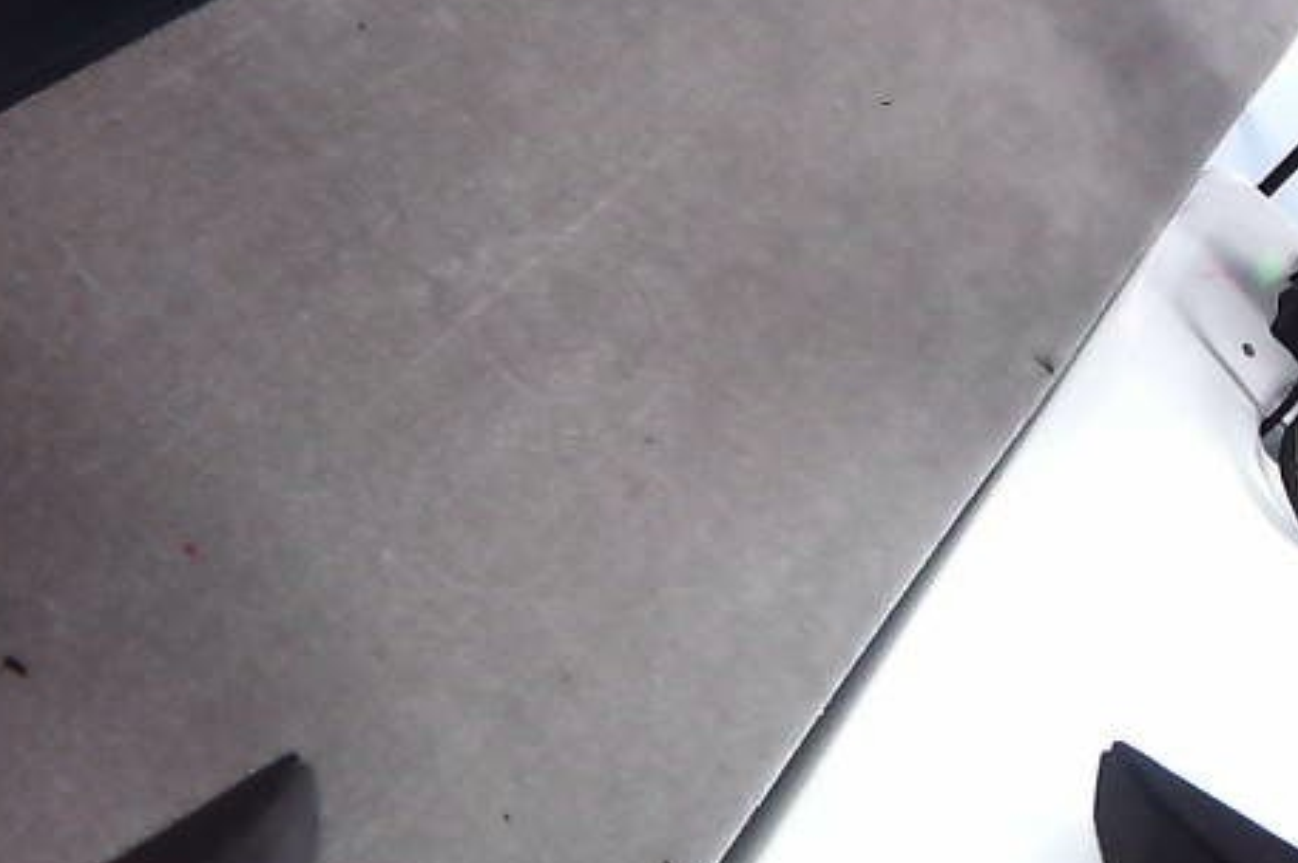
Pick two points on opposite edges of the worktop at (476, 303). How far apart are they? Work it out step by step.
Actual size: about 25.7 cm
Edge pixels: (116, 54), (896, 594)
Apparent size = sqrt((896 - 116)^2 + (594 - 54)^2) = 949 px
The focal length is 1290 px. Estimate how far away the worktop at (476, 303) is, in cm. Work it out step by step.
Distance = focal length * actual size / apparent size = 1290 * 25.7 / 949 = 34.9 cm
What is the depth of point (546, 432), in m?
0.350
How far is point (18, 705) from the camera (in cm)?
27.3
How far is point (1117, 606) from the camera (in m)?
0.417
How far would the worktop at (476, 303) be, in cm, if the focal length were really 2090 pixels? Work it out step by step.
Distance = focal length * actual size / apparent size = 2090 * 25.7 / 949 = 56.6 cm
